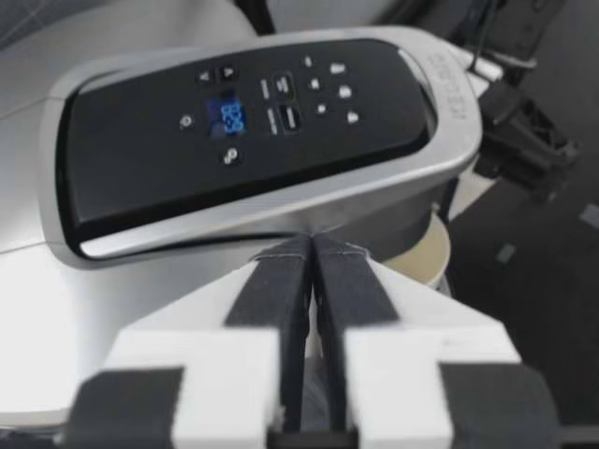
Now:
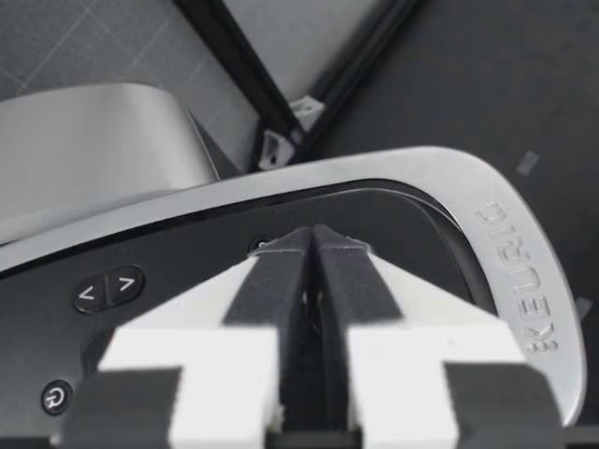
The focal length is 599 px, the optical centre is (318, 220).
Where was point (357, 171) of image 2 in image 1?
[363, 34]
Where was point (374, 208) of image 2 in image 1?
[373, 49]
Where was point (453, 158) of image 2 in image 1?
[416, 33]
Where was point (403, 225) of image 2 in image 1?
[388, 57]
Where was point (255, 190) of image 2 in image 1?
[306, 39]
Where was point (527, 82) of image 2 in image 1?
hidden
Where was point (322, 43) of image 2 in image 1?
hidden
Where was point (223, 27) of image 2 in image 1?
[260, 21]
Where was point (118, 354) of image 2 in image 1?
on the gripper
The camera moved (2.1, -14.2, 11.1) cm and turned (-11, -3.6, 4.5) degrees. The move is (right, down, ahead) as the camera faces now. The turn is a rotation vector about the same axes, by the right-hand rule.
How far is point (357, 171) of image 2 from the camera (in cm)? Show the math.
Match in image 1: (363, 34)
Lens distortion: small
Without the rotation = (363, 34) rotated by (11, 3.6, -4.5) degrees = (386, -108)
Disparity in y = -108 - 171 = -279 px
Pixels from centre = -108 - 220 = -328 px
Depth = (focal length * move down - pixels from centre * move ahead) / disparity = (599 * (-14.2) - (-328) * 11.1) / (-279) = (-8505.8 - (-3640.8)) / (-279) = -4865 / (-279) = 17.4 cm
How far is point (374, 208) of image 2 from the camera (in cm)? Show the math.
Match in image 1: (373, 49)
Lens distortion: small
Without the rotation = (373, 49) rotated by (11, 3.6, -4.5) degrees = (398, -92)
Disparity in y = -92 - 208 = -300 px
Pixels from centre = -92 - 220 = -312 px
Depth = (focal length * move down - pixels from centre * move ahead) / disparity = (599 * (-14.2) - (-312) * 11.1) / (-300) = (-8505.8 - (-3463.2)) / (-300) = -5042.6 / (-300) = 16.8 cm
